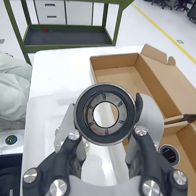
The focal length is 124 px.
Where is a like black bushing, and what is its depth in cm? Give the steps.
Position in the image: (168, 154)
Opposite edges: (162, 145), (178, 162)
Span in the image = sqrt((178 - 162)^2 + (162 - 145)^2) = 23 px
Actual span ≈ 5.1 cm
Depth = focal length * actual span / span in the image = 124 * 5.1 / 23 = 27.5 cm
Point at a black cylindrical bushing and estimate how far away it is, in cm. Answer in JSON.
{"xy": [105, 114], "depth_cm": 35.5}
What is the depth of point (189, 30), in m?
2.727
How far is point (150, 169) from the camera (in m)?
0.066
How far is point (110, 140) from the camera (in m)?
0.102
